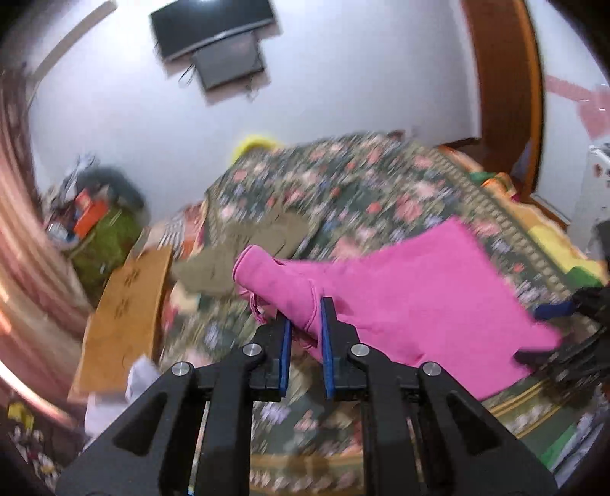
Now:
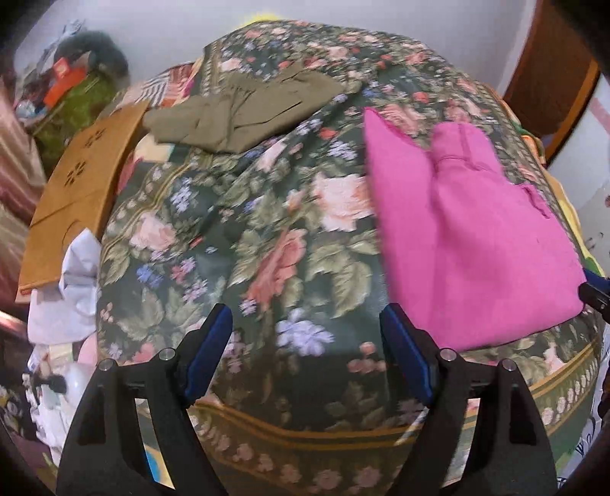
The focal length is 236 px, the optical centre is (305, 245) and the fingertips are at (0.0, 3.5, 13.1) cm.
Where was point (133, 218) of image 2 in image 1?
[180, 354]
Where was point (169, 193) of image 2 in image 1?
[202, 334]
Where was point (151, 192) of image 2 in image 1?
[190, 334]
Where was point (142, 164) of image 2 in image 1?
[178, 313]
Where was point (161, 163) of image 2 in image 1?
[193, 312]
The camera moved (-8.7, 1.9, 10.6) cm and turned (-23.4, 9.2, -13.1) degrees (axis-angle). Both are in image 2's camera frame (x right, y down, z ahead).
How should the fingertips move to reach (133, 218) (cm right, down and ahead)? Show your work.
In image 1: (180, 354)
Lens distortion: too large to triangulate
Depth ≈ 20.8 cm
Right of the camera ≈ -19.2 cm
Down from the camera ≈ -3.0 cm
From the fingertips = (right, down, depth) - fingertips = (-19.2, -3.0, 20.8) - (0.0, 3.5, 13.1) = (-19.2, -6.5, 7.7) cm
Would the fingertips close on that exact spot? no
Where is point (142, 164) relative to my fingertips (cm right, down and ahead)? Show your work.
In image 1: (178, 313)
Lens distortion: too large to triangulate
Depth ≈ 23.0 cm
Right of the camera ≈ -20.7 cm
Down from the camera ≈ -10.3 cm
From the fingertips = (right, down, depth) - fingertips = (-20.7, -10.3, 23.0) - (0.0, 3.5, 13.1) = (-20.7, -13.8, 9.9) cm
Would the fingertips close on that exact spot? no
